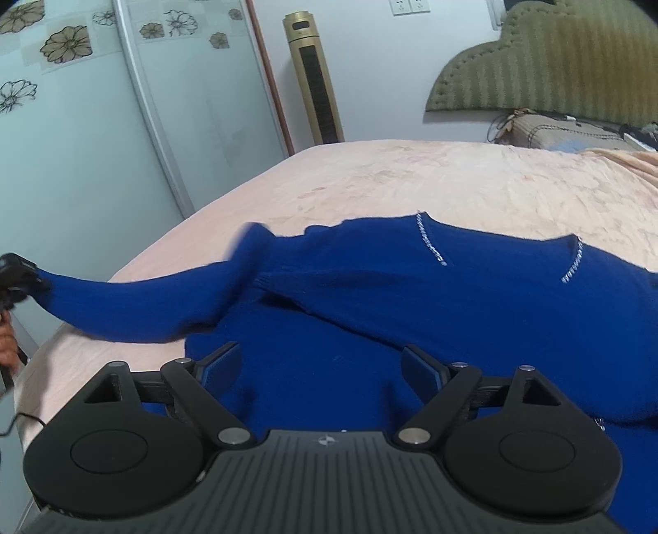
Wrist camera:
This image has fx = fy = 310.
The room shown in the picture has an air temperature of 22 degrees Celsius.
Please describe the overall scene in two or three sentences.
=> A blue long-sleeved garment with decorative trim near its neckline lies on a pale pink surface, and a dark gripper occupies the foreground. At the left edge, another dark device holds the end of a sleeve, with part of a hand visible nearby. Behind them are frosted panels with floral designs, a tall gold and black appliance, and a greenish padded headboard.
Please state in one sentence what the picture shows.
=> The picture shows a blue garment spread on a pale pink surface in a bedroom, with one of its sleeves being held out at the left and a dark gripper in the foreground.
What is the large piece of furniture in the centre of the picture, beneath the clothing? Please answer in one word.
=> Bed
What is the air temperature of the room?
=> The air temperature of the room is 22 degrees Celsius.
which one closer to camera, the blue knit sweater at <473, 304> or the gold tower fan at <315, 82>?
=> blue knit sweater
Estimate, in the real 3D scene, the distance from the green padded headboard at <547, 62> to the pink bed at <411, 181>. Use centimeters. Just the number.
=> 117.5
